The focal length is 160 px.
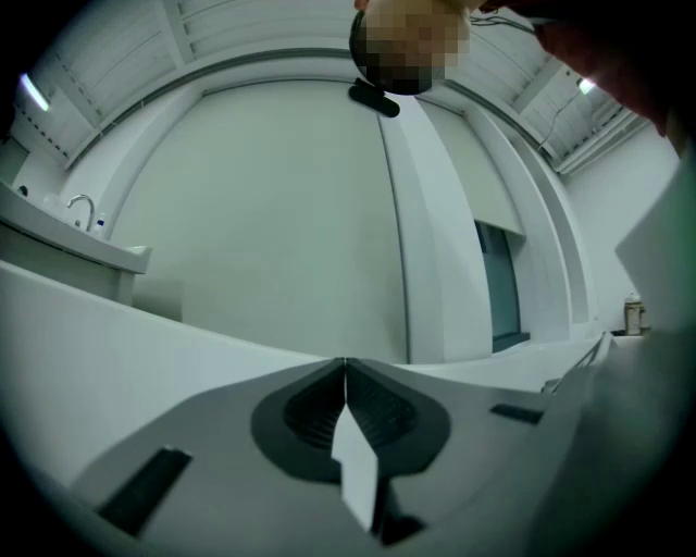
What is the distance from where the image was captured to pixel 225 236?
48.7 centimetres

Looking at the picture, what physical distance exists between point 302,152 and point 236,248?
486 mm

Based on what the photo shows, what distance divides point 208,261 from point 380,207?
2.168ft

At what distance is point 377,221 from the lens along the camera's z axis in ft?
1.97

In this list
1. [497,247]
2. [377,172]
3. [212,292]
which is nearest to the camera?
[212,292]

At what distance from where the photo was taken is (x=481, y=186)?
75.1 centimetres

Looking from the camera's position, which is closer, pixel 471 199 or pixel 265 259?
pixel 265 259

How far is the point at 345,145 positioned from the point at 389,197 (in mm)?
335

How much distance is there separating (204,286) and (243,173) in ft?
1.52

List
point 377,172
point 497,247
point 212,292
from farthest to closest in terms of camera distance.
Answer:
point 497,247, point 377,172, point 212,292

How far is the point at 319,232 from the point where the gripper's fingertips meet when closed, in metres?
0.51

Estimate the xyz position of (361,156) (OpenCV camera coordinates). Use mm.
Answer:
(66, -553, 635)

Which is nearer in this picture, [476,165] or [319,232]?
[319,232]

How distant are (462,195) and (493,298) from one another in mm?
1159

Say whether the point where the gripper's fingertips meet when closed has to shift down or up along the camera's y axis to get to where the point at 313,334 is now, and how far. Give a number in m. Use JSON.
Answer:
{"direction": "down", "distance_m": 0.121}

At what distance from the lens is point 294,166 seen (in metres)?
0.57

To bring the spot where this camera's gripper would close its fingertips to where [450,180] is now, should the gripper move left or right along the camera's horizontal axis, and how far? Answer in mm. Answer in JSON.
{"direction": "right", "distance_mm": 382}

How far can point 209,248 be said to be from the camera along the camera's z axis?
0.47 metres

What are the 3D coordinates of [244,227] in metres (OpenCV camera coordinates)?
(-0.358, -0.179, 0.505)

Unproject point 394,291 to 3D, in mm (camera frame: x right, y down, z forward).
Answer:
(169, 43, 573)

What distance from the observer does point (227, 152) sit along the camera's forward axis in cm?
53.1

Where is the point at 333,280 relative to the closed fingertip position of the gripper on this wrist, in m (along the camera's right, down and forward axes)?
(-0.053, -0.050, 0.433)

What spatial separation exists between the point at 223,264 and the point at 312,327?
1.201ft

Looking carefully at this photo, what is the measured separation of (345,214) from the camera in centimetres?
58.2

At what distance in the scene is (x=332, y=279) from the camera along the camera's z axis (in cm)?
54.3

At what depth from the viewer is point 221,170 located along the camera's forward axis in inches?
20.27

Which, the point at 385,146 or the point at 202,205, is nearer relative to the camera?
the point at 202,205
